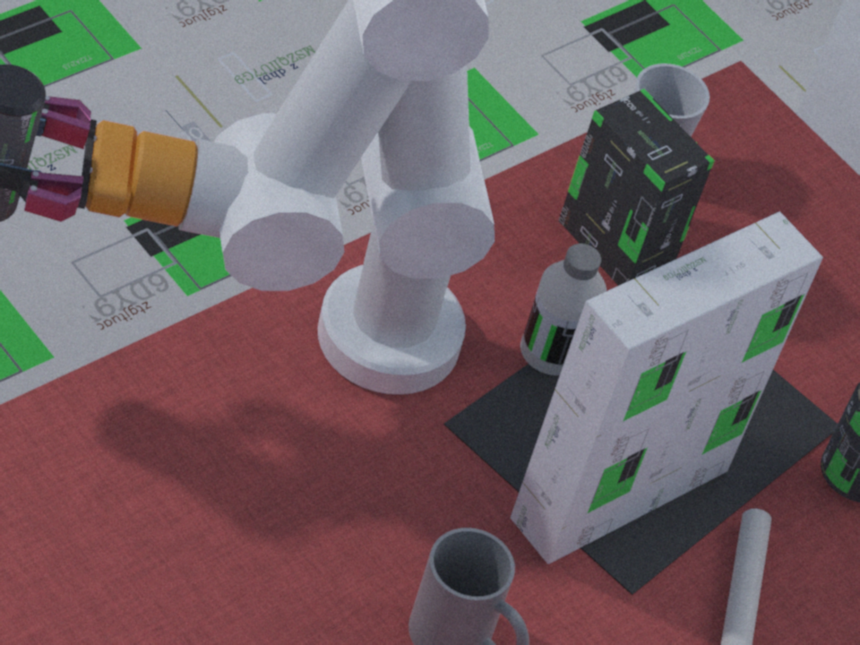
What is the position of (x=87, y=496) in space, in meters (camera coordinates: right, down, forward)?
(-0.279, 0.142, 2.140)

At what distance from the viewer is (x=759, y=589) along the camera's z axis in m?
2.177

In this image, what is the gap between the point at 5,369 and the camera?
3.104m

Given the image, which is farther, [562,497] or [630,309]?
[562,497]

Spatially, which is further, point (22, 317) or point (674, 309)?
point (22, 317)

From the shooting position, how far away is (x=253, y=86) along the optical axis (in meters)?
3.472

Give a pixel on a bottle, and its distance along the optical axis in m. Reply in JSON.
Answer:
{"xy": [561, 307], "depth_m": 2.241}

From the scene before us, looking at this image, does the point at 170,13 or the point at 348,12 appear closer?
the point at 348,12

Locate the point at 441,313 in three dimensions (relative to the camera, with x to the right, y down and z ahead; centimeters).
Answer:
(1.0, -0.8, 228.6)

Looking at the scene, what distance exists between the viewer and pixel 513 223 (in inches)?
95.15

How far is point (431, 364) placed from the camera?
224.8 centimetres

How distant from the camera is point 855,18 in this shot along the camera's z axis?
2.687m

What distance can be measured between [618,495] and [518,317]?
0.248m

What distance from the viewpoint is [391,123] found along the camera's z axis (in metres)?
2.046

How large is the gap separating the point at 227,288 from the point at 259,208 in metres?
1.237

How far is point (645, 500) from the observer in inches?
86.78

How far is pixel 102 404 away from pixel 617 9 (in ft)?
5.470

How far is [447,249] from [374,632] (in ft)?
1.032
